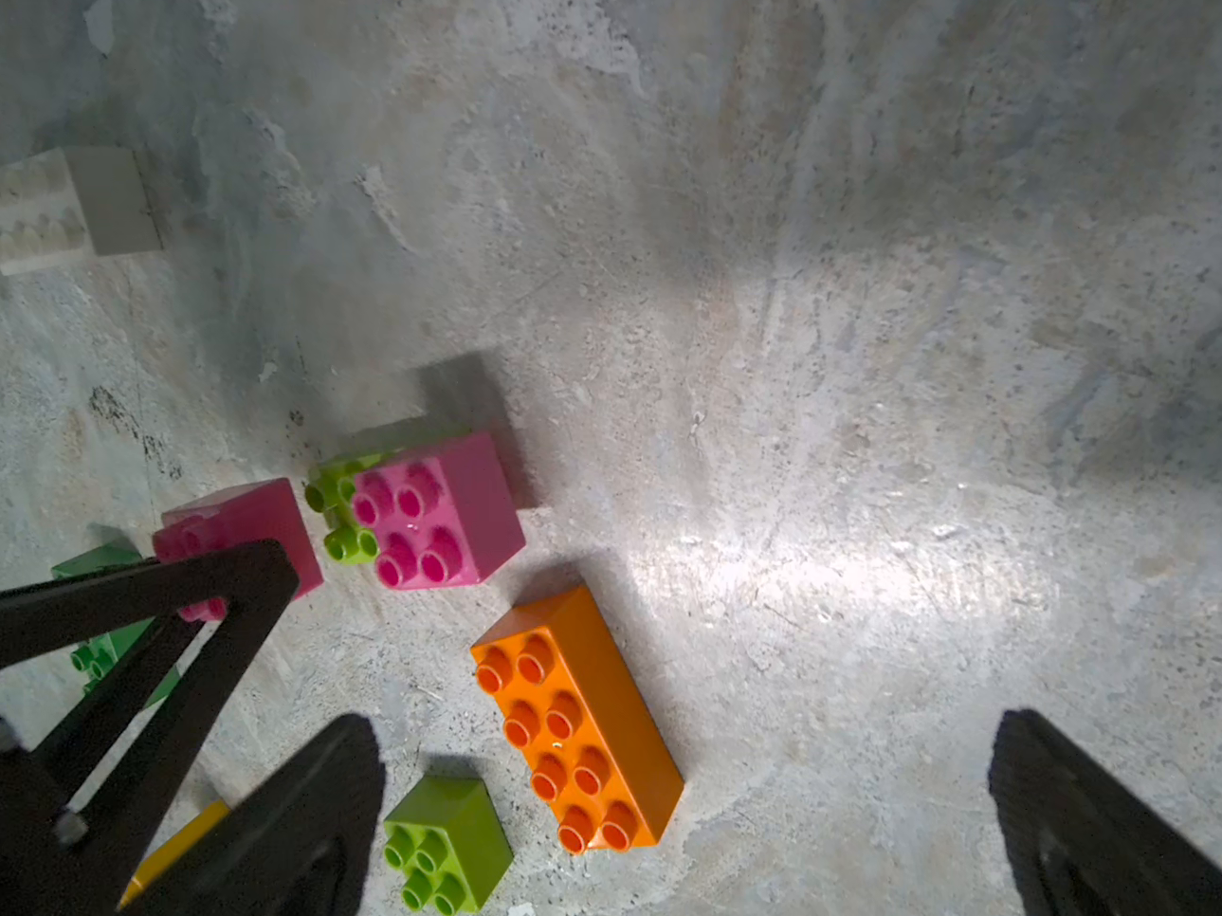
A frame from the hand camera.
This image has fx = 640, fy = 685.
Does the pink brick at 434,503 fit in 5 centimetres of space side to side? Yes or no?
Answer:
yes
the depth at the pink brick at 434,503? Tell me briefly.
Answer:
Somewhere near 15.6 centimetres.
